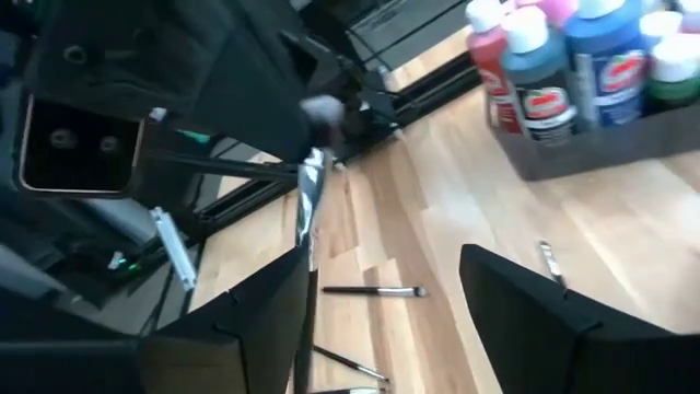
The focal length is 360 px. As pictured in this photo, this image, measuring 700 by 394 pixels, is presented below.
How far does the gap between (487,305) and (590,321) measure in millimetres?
29

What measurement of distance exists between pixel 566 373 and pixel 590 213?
0.31m

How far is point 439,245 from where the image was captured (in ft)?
1.27

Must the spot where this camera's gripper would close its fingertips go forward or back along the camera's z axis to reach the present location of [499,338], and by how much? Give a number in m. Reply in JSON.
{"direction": "back", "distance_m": 0.026}

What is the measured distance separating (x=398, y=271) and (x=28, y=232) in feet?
2.15

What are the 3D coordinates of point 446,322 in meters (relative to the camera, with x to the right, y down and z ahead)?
(0.084, 0.117, 0.331)

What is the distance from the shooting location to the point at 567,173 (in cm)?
35.2

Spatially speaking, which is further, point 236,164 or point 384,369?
point 236,164

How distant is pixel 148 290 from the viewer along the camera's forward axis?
67.7 centimetres

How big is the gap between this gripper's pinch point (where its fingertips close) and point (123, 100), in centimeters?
9.9

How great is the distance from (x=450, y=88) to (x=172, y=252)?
0.53 metres

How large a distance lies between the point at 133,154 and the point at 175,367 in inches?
5.95

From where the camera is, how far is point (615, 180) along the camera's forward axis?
1.073 feet

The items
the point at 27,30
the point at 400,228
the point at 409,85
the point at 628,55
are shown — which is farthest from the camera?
the point at 409,85

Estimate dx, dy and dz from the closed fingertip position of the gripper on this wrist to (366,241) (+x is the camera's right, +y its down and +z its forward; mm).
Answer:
(2, 38, 341)

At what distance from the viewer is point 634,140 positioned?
0.31 meters

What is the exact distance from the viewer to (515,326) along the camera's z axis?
0.08 meters

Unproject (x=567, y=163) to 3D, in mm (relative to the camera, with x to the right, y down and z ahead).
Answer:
(203, -32, 341)

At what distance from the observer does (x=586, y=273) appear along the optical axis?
293 mm

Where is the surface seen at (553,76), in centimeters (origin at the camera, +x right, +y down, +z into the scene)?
(15.5, -9.5, 27.8)

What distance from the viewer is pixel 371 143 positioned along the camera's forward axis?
1.843 feet

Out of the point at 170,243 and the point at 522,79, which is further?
the point at 170,243

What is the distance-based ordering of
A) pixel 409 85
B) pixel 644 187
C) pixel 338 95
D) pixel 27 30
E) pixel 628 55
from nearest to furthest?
pixel 27 30 → pixel 628 55 → pixel 644 187 → pixel 338 95 → pixel 409 85

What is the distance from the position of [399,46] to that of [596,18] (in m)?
2.60

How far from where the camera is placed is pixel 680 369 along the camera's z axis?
0.04 meters

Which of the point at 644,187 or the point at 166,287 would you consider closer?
the point at 644,187

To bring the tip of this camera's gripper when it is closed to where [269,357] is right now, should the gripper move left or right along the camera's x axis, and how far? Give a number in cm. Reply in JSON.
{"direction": "left", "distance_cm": 2.8}
